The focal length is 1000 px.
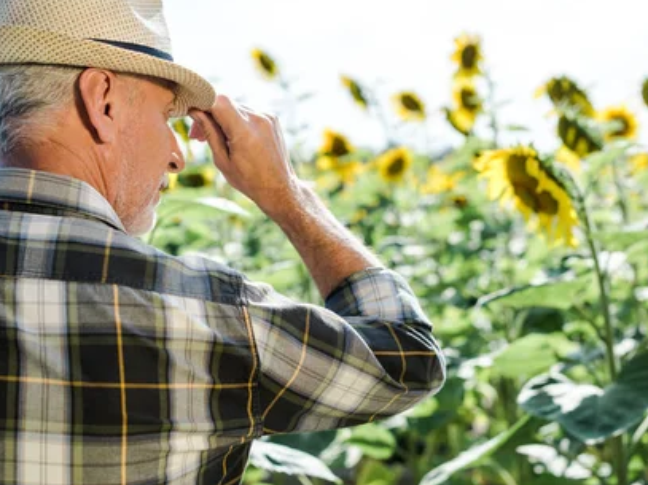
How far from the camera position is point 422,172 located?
5.31m

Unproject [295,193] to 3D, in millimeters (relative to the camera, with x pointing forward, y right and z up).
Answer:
(1428, -41, 70)

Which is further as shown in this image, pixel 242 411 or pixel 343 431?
pixel 343 431

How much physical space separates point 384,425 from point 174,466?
188cm

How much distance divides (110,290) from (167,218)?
97 centimetres

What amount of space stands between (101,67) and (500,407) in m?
2.50

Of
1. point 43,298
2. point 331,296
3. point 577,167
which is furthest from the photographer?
point 577,167

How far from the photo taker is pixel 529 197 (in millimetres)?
2292

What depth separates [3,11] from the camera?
129 cm

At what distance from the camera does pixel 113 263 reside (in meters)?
1.10

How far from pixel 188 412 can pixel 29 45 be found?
49cm

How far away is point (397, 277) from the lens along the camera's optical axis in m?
1.32

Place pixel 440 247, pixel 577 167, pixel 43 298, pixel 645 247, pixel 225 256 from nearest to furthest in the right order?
pixel 43 298 < pixel 645 247 < pixel 577 167 < pixel 225 256 < pixel 440 247

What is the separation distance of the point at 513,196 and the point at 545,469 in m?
0.90

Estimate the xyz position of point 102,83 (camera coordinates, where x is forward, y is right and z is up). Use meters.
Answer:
(1.22, -0.27, 0.19)

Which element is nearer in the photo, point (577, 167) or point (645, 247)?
point (645, 247)

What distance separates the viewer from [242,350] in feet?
3.63

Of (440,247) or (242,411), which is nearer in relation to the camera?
(242,411)

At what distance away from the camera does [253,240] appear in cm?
441

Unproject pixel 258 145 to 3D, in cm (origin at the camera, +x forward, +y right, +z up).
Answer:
(143, -9, 14)

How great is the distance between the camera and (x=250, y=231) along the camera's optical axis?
4672 mm

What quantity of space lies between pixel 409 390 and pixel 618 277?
2246mm

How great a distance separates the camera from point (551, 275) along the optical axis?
7.65ft
